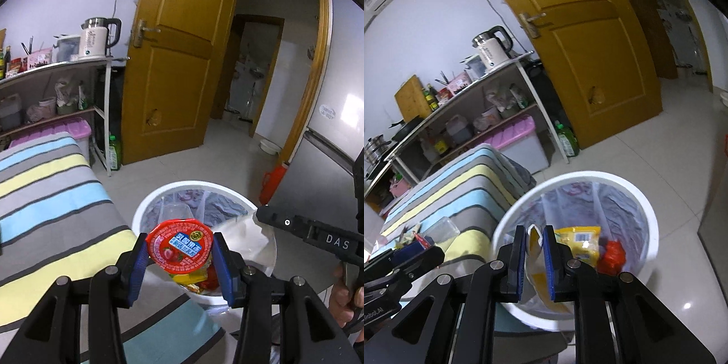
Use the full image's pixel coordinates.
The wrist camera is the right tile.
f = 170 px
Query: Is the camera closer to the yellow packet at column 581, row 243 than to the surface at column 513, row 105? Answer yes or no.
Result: Yes
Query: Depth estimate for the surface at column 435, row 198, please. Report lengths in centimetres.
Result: 37.3 cm
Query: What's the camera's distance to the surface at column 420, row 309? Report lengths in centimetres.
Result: 4.1 cm
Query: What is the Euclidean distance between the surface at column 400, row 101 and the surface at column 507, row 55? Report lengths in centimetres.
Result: 104.9 cm
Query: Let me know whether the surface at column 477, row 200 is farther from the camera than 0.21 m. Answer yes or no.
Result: Yes
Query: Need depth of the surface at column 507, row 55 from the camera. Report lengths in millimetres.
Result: 691 mm
